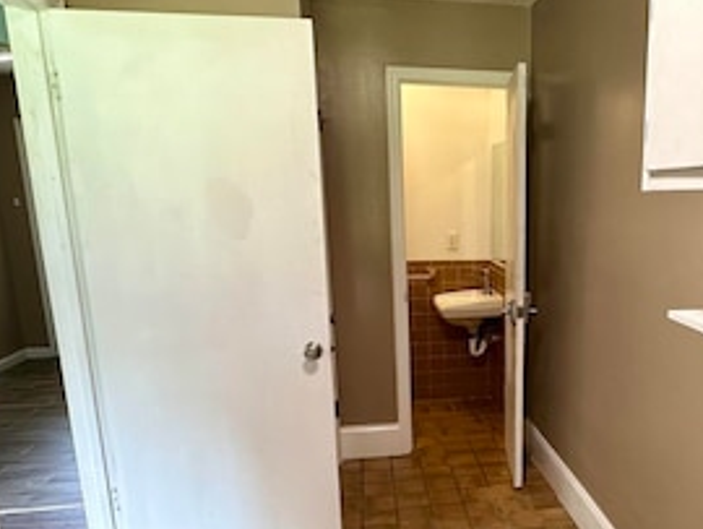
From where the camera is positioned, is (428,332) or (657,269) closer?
(657,269)

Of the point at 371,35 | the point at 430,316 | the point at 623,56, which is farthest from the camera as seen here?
the point at 430,316

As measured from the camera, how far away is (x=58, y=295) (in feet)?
8.39

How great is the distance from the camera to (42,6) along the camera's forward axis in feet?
8.12

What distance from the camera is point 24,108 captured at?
8.26ft

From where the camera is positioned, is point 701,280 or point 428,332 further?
point 428,332

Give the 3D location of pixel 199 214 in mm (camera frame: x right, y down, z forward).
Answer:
(-471, -142, 2449)

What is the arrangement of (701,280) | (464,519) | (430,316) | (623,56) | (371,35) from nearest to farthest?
(701,280) < (623,56) < (464,519) < (371,35) < (430,316)

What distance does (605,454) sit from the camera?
2339 mm

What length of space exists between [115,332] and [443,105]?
105 inches

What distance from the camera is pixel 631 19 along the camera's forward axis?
2.15 m

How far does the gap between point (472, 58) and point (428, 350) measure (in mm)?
1899

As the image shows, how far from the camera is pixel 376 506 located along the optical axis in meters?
3.02

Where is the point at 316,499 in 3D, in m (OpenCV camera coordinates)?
(-0.12, 0.92, 2.51)

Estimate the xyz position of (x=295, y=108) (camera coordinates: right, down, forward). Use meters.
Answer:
(-0.14, -0.50, 2.38)

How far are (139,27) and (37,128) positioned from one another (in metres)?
0.47

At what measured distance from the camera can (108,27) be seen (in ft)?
8.02

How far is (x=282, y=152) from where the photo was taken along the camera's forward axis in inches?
94.4

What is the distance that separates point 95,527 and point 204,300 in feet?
3.19

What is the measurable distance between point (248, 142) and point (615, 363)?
1.51m

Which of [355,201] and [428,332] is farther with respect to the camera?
[428,332]

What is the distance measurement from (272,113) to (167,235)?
550 millimetres

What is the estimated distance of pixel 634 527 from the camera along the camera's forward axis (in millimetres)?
2024
